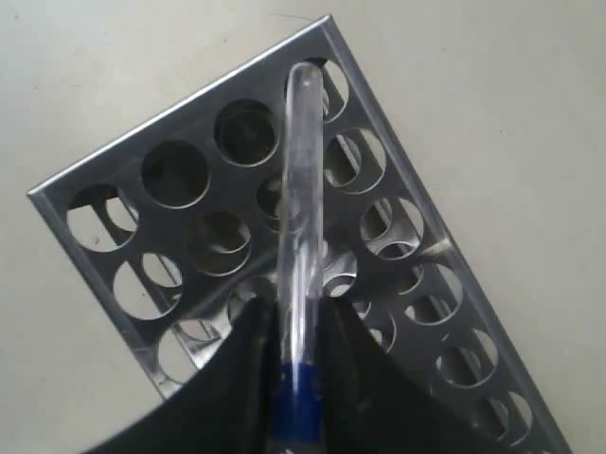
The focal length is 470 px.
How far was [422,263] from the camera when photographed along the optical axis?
0.158 m

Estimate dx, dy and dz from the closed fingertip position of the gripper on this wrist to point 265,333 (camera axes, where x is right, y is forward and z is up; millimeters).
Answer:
(-7, -25, 6)

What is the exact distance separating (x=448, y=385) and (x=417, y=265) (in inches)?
1.71

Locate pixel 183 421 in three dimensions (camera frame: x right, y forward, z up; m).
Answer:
(-0.017, 0.066, -0.030)

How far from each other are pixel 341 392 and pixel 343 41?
0.110m

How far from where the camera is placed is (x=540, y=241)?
9.93 inches

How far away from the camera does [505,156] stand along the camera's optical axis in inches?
9.74

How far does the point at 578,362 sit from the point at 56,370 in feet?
0.902

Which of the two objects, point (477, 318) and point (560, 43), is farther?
point (560, 43)

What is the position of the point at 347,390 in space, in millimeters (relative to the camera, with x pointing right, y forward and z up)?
(8, 77, -30)

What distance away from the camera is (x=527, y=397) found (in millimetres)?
163

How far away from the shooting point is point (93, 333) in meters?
0.235

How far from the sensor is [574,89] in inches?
9.77

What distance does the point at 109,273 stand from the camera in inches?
5.87

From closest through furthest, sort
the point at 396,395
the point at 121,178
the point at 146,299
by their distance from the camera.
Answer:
the point at 396,395
the point at 121,178
the point at 146,299

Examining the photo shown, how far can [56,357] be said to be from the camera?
235mm

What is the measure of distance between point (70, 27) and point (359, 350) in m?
0.214

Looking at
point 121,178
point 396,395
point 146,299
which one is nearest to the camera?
point 396,395

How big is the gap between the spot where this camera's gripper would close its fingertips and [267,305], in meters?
0.016

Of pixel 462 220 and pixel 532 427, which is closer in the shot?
pixel 532 427

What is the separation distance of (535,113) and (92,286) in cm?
22.6

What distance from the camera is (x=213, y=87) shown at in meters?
0.147

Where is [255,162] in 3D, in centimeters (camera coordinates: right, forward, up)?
(-1.5, 15.3, 1.5)

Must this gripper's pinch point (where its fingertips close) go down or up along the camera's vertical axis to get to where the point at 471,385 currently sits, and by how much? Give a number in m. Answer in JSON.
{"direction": "down", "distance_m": 0.032}

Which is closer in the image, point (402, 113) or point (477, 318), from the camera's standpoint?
point (477, 318)

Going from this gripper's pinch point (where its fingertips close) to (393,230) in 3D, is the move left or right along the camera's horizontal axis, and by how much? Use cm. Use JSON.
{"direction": "right", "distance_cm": 3.3}

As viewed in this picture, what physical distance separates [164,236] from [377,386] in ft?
0.309
